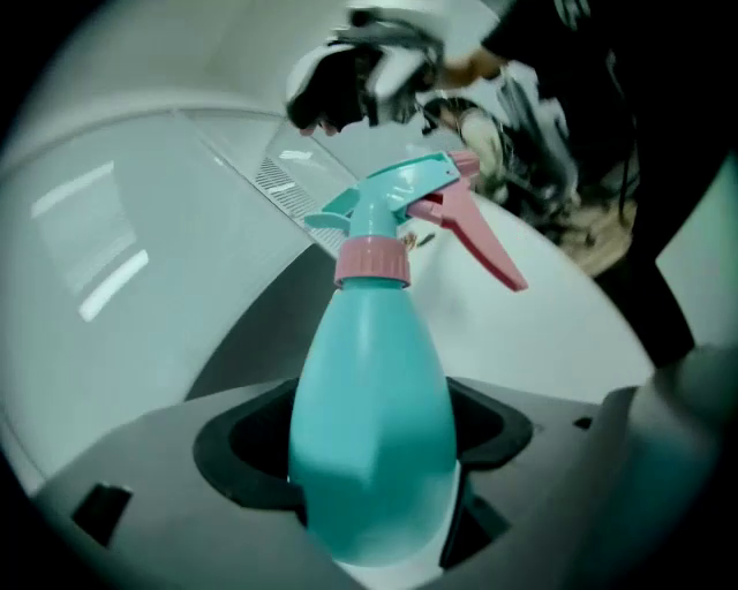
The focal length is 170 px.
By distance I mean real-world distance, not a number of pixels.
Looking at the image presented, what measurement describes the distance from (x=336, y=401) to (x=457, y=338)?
0.186 m

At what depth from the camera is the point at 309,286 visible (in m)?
0.599

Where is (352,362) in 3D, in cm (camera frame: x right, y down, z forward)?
(-0.7, 2.9, 7.1)

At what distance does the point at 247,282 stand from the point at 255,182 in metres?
0.546

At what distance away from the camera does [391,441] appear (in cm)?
5.5

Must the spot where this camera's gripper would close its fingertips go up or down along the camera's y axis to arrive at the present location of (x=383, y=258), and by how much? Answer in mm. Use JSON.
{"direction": "up", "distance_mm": 72}

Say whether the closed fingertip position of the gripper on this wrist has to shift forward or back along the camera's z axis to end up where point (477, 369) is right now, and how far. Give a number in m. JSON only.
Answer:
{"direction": "forward", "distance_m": 0.042}

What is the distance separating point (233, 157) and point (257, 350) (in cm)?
100.6

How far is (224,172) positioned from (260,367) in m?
0.873

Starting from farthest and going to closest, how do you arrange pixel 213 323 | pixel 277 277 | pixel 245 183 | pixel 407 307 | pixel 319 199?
pixel 319 199 → pixel 245 183 → pixel 277 277 → pixel 213 323 → pixel 407 307

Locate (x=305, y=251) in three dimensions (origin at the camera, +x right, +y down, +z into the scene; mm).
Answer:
(-252, -169, 653)

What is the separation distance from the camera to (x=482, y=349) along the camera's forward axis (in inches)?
6.46

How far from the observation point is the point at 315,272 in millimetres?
644

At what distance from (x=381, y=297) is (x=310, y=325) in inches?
19.67

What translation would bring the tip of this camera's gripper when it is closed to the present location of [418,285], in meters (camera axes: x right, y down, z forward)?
(0.095, -0.073, 0.249)

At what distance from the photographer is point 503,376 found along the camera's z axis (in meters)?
0.125

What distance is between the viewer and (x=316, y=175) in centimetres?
108.9

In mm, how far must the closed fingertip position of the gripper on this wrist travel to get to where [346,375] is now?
49

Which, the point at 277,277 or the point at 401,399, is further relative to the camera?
the point at 277,277

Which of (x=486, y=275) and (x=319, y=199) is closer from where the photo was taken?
(x=486, y=275)

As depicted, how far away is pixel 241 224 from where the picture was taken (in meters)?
0.550

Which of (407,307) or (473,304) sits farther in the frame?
(473,304)

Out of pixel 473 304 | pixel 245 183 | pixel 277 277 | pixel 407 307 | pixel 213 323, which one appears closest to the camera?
pixel 407 307

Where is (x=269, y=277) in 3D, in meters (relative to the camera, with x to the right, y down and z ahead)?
(-0.341, -0.060, 0.548)

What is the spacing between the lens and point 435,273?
337 mm

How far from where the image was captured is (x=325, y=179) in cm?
115.0

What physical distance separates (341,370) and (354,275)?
0.045 meters
